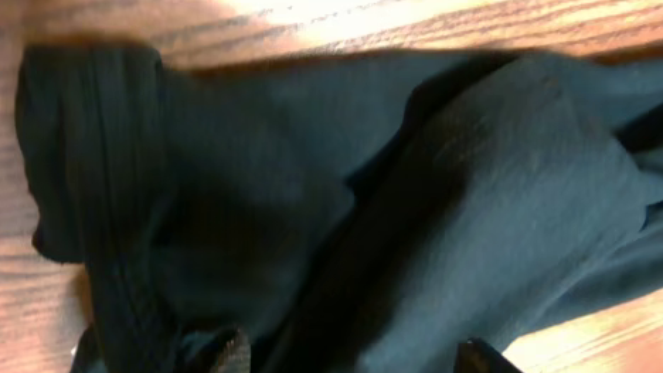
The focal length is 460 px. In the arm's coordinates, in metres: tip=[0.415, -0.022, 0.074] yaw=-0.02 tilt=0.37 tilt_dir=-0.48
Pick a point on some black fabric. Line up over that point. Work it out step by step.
Black fabric: pixel (377, 206)
Spot straight below the gripper: (293, 203)
Error right in the image ≈ 0.026 m
Error up in the image ≈ -0.005 m
Image right, in the arm's axes = (cos(yaw), sin(yaw)) = (cos(-0.02), sin(-0.02)) = (1.000, -0.020)
Image up, in the arm's axes = (-sin(yaw), cos(yaw)) = (0.020, 1.000)
Move = error right · image right + error up · image up = 0.026 · (1.000, -0.020) + (-0.005) · (0.020, 1.000) = (0.026, -0.006) m
Goal = tip + move = (0.415, -0.022) + (0.026, -0.006) = (0.441, -0.028) m
Length of the move = √(0.026² + (-0.006)²) = 0.027 m
Already lined up (within 0.02 m)? 0.027 ≥ 0.02, so no
